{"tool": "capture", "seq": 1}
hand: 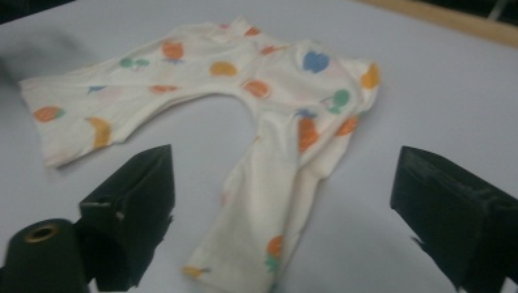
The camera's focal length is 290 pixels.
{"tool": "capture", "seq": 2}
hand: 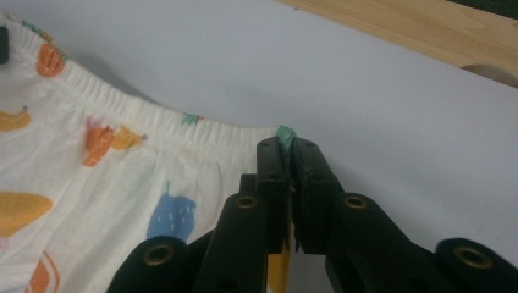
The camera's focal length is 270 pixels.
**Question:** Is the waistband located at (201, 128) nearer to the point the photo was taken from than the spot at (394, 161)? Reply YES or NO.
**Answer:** YES

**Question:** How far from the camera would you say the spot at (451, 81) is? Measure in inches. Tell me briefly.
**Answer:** Roughly 6.8 inches from the viewpoint.

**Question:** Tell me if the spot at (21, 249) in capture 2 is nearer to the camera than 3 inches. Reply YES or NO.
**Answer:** NO

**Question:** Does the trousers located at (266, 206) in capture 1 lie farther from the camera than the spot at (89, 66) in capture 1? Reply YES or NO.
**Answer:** NO

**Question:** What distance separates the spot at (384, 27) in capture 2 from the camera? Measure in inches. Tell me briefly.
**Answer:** About 9.0 inches from the camera.

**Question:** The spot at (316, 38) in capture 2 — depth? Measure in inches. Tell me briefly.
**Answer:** Looks like 7.7 inches.

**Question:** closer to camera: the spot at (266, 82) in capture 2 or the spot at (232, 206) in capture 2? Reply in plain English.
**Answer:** The spot at (232, 206) in capture 2, by the look of it.

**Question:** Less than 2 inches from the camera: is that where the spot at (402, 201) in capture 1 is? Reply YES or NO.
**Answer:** NO

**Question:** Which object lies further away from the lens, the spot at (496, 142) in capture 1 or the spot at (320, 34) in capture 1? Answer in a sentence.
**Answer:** It would be the spot at (320, 34) in capture 1.

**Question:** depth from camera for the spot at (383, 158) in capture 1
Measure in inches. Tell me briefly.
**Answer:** Roughly 8.9 inches from the viewpoint.

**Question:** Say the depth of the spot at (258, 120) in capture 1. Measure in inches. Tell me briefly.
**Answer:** About 9.7 inches.

